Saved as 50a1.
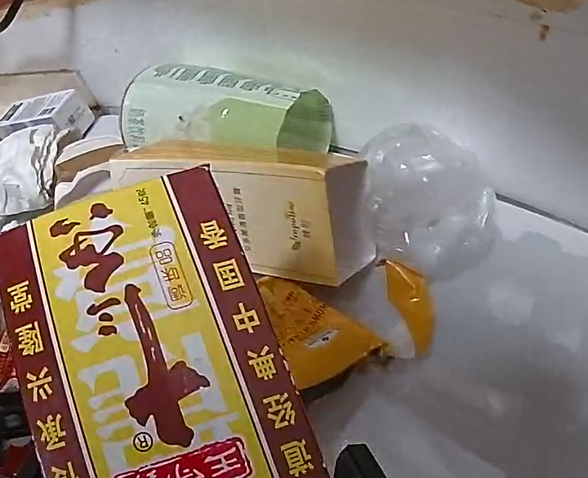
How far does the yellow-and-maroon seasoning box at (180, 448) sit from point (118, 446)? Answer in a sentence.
distance from point (118, 446) to the yellow-and-maroon seasoning box at (180, 448) is roughly 0.5 inches
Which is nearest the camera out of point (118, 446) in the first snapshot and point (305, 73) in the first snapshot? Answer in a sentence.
From the camera's viewpoint, the closer of point (118, 446) in the first snapshot and point (305, 73) in the first snapshot is point (118, 446) in the first snapshot.
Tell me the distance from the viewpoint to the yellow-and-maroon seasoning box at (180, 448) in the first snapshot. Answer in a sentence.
The range from the camera to the yellow-and-maroon seasoning box at (180, 448) in the first snapshot is 3.8 inches.
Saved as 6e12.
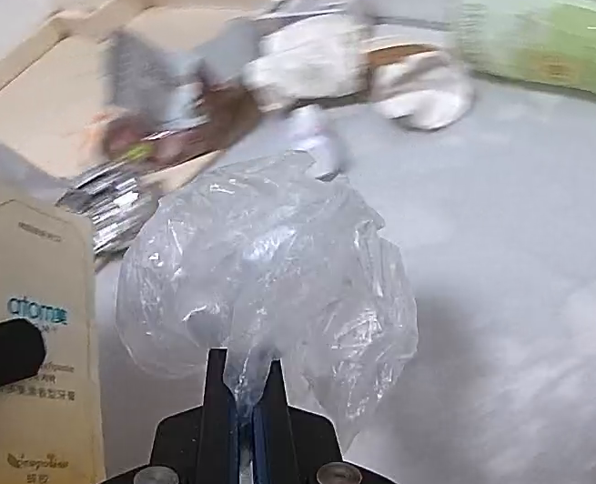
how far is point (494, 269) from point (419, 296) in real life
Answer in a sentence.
Point (419, 296) and point (494, 269) are 1.4 inches apart.
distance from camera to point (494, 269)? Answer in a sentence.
The depth of point (494, 269) is 9.5 inches.
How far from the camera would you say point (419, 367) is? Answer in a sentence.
The estimated depth of point (419, 367) from the camera is 8.9 inches.
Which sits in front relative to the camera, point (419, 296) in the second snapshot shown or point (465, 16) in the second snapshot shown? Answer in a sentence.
Of point (465, 16) in the second snapshot shown and point (419, 296) in the second snapshot shown, the one nearer the lens is point (419, 296) in the second snapshot shown.
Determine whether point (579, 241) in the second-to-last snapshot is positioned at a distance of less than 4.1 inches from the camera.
no
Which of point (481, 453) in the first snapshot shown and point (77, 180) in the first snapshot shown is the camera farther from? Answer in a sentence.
Of point (481, 453) in the first snapshot shown and point (77, 180) in the first snapshot shown, the one with the larger depth is point (77, 180) in the first snapshot shown.
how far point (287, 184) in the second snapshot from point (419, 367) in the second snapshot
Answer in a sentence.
Point (287, 184) in the second snapshot and point (419, 367) in the second snapshot sit about 4.7 inches from each other.
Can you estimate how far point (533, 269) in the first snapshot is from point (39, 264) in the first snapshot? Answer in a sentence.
The distance from point (39, 264) in the first snapshot to point (533, 269) in the first snapshot is 7.8 inches.
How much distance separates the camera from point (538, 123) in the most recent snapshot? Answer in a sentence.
The camera is separated from point (538, 123) in the most recent snapshot by 11.5 inches.
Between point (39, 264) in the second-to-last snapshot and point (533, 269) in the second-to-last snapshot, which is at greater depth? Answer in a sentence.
Measured from the camera, the farther of point (39, 264) in the second-to-last snapshot and point (533, 269) in the second-to-last snapshot is point (533, 269) in the second-to-last snapshot.
